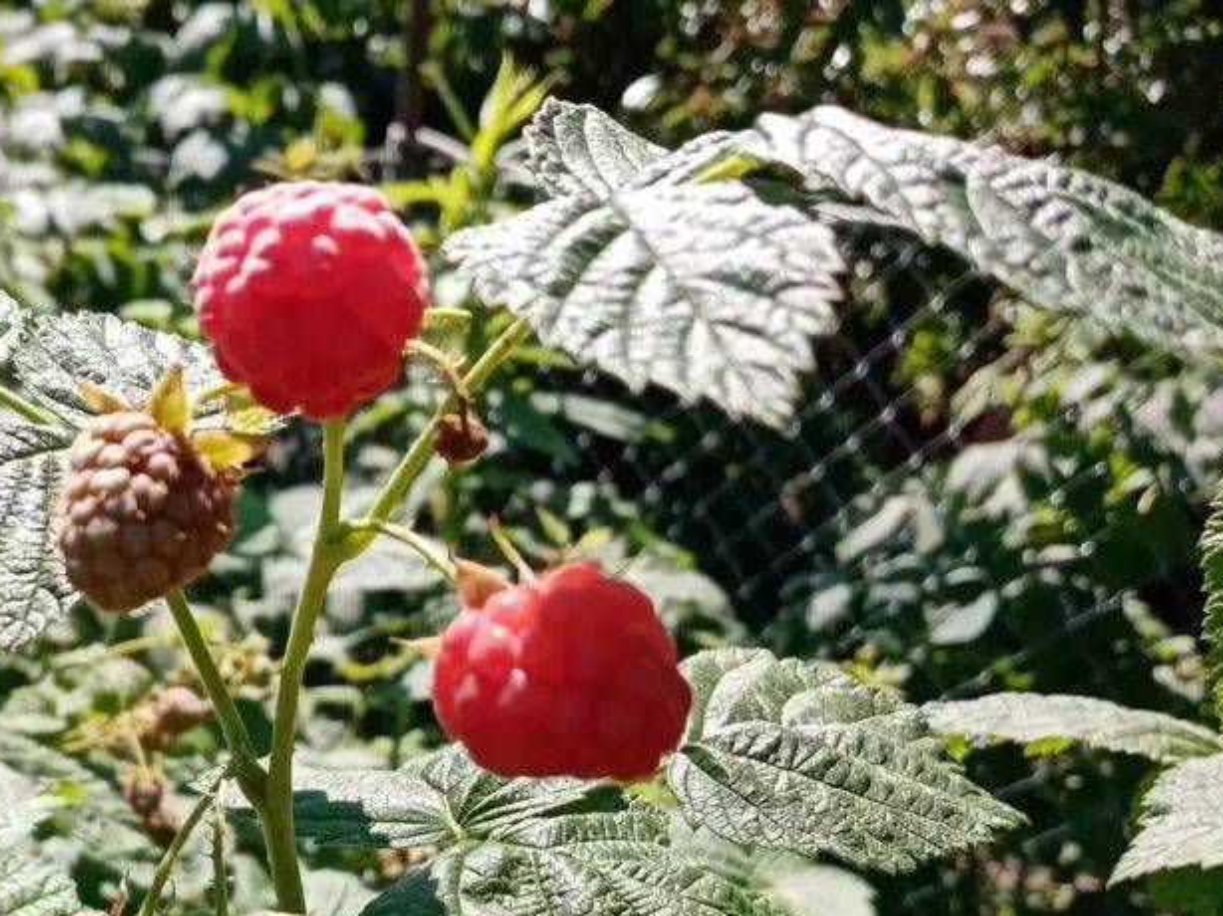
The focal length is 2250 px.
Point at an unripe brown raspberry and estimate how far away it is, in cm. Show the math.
Location: (140, 510)
Opposite edges: (132, 610), (146, 413)
Span in pixels = sqrt((146 - 132)^2 + (610 - 413)^2) = 197 px
Actual span ≈ 1.5 cm
Depth = focal length * actual span / span in pixels = 2250 * 1.5 / 197 = 17.1 cm
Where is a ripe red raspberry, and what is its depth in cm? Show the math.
Location: (562, 680)
Opposite edges: (435, 664), (688, 693)
Span in pixels = sqrt((688 - 435)^2 + (693 - 664)^2) = 255 px
Actual span ≈ 2.0 cm
Depth = focal length * actual span / span in pixels = 2250 * 2.0 / 255 = 17.6 cm
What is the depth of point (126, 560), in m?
0.17
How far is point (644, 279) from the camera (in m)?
0.17
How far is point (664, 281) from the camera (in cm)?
17.2
